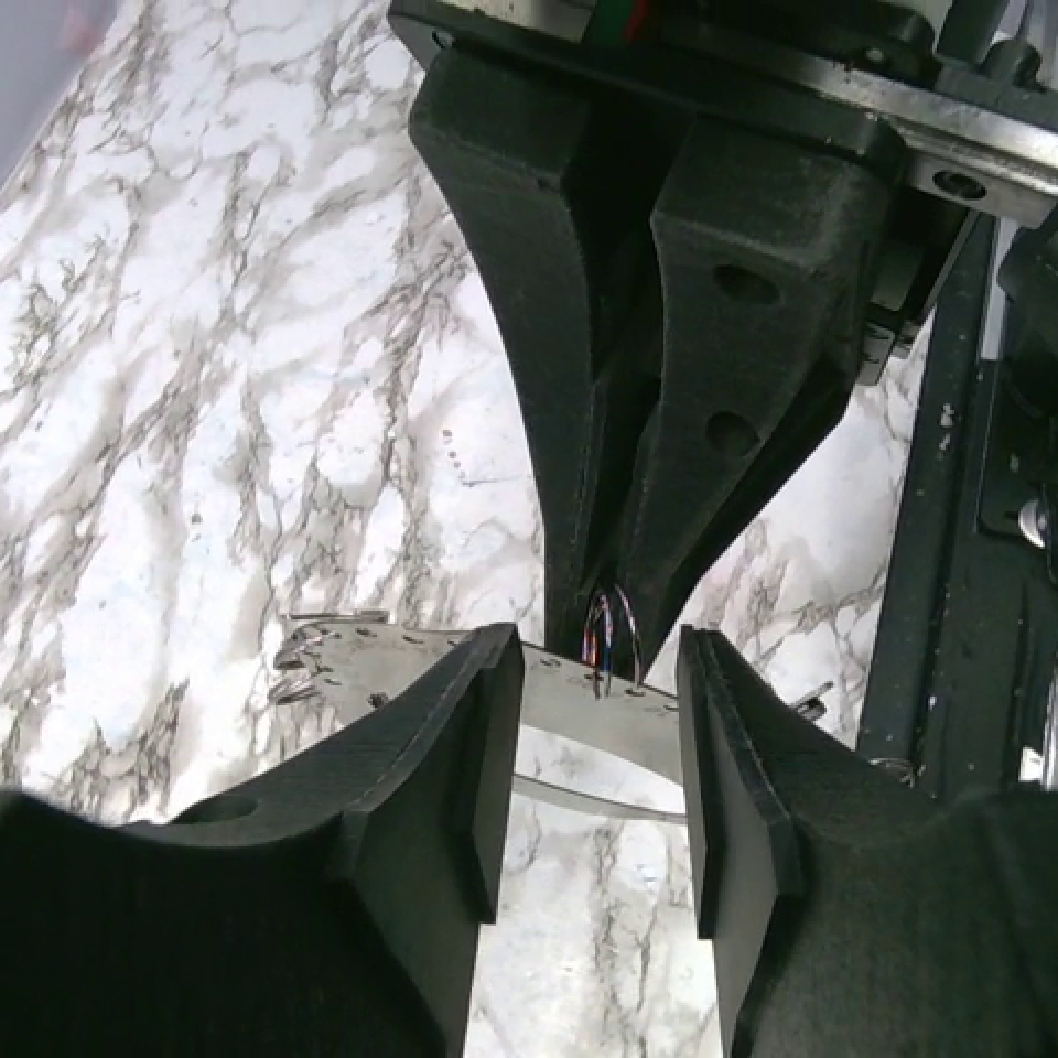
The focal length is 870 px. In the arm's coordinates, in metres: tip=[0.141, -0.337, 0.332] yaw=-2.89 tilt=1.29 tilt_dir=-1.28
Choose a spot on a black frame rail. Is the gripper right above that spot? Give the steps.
Black frame rail: at (962, 574)
Going straight down, the gripper lands at: (618, 681)
Error right in the picture ≈ 0.143 m
Error up in the picture ≈ 0.126 m
Picture right, in the arm's axes = (cos(yaw), sin(yaw)) = (cos(-2.89), sin(-2.89)) = (-0.969, -0.249)
Picture up, in the arm's axes = (-sin(yaw), cos(yaw)) = (0.249, -0.969)
Move = error right * picture right + error up * picture up = 0.143 * (-0.969, -0.249) + 0.126 * (0.249, -0.969) = (-0.107, -0.158) m
Goal = tip + move = (0.141, -0.337) + (-0.107, -0.158) = (0.034, -0.495) m
Length of the move = sqrt((-0.107)^2 + (-0.158)^2) = 0.191 m
Lined up (within 0.02 m)? 0.191 >= 0.02, so no
